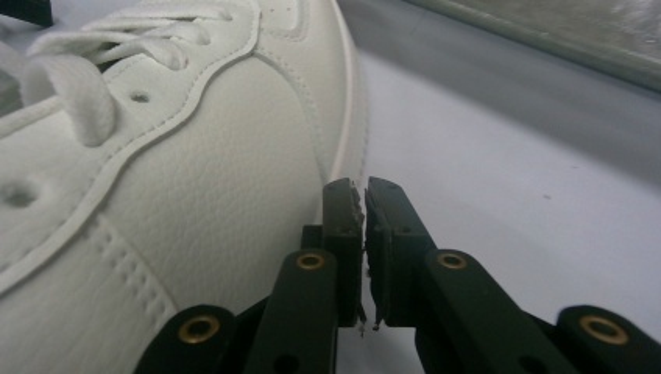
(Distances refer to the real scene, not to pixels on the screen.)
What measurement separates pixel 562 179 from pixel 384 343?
0.095 metres

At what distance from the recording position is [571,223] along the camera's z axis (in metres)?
0.127

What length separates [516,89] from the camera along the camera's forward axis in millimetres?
156

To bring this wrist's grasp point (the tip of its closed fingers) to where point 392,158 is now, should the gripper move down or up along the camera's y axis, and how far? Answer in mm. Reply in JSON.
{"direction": "up", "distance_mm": 19}

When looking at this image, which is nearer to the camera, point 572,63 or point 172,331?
point 172,331

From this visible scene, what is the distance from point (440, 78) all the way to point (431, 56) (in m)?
0.015

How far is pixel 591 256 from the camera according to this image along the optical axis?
0.121 meters

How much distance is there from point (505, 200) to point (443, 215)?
0.025 m

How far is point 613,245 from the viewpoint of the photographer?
0.398ft

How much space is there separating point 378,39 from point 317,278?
15.8cm

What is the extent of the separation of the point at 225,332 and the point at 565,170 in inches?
5.57

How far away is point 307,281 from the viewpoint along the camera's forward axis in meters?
0.066

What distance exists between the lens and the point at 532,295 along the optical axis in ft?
0.392

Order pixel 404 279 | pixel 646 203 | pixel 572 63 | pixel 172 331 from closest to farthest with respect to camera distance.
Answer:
pixel 172 331
pixel 404 279
pixel 646 203
pixel 572 63

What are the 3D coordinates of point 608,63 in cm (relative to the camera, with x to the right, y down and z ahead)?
(12.4, -5.5, 14.9)

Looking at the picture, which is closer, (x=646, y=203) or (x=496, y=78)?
(x=646, y=203)

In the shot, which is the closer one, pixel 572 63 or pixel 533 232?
pixel 533 232

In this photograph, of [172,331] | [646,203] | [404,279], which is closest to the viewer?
[172,331]

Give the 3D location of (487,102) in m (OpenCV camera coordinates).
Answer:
(0.073, -0.039, 0.156)

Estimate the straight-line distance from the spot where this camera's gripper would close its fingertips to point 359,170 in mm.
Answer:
38

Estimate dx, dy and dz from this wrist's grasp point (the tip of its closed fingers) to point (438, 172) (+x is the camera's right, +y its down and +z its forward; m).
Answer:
(0.038, -0.013, 0.034)

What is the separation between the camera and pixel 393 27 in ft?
0.615

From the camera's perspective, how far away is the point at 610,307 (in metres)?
0.113

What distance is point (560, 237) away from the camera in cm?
12.6

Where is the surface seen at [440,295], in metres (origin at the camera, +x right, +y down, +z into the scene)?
(0.020, 0.020, 0.062)

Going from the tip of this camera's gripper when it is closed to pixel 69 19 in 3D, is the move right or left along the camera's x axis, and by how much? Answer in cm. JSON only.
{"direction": "left", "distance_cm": 20.5}

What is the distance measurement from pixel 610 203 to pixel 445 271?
0.104 meters
